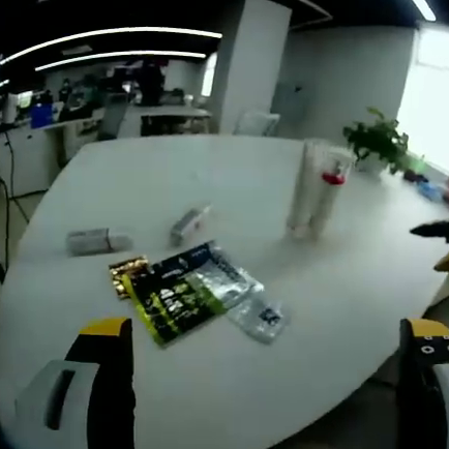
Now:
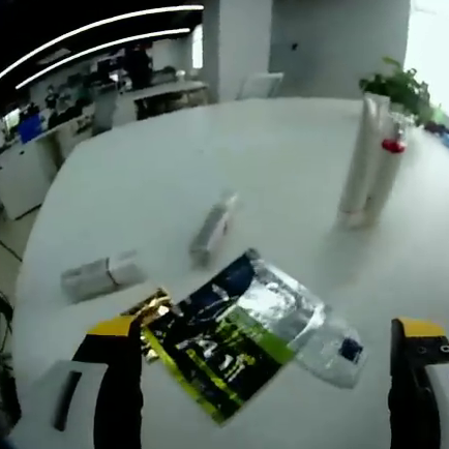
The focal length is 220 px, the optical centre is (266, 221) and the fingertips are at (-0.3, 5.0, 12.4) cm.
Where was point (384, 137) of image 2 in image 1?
[324, 170]
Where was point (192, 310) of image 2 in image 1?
[161, 271]
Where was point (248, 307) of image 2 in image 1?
[201, 276]
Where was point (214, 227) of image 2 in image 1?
[188, 222]
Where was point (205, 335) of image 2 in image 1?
[166, 288]
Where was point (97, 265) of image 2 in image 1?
[99, 231]
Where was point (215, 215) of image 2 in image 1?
[190, 215]
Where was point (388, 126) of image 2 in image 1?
[329, 163]
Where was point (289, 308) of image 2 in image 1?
[230, 281]
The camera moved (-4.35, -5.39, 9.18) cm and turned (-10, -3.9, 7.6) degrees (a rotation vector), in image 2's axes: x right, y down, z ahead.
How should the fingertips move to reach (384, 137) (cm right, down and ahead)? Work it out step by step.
Same point in image 1: (324, 170)
Lens distortion: too large to triangulate
Estimated depth ≈ 23.6 cm
Right of the camera ≈ 15.0 cm
Down from the camera ≈ -10.8 cm
From the fingertips = (right, down, depth) - fingertips = (15.0, -10.8, 23.6) - (-0.3, 5.0, 12.4) = (15.3, -15.8, 11.2) cm
Between the fingers? no
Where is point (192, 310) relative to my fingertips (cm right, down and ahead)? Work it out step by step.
Same point in image 1: (161, 271)
Lens distortion: large, but it mostly cancels out here
Without the rotation = (161, 271) rotated by (10, 3.9, -7.6) degrees = (186, 243)
Parallax in y = 243 - 310 = -67 px
Pixels from centre = 243 - 221 = 22 px
Depth = (focal length · move down - pixels from centre · move ahead) / parallax = (220 · (-5.39) - 22 · 9.18) / (-67) = (-1185.8 - 201.96) / (-67) = -1387.76 / (-67) = 20.7 cm
Right of the camera ≈ -7.7 cm
Down from the camera ≈ 9.3 cm
From the fingertips = (right, down, depth) - fingertips = (-7.7, 9.3, 20.7) - (-0.3, 5.0, 12.4) = (-7.4, 4.3, 8.3) cm
Between the fingers? no
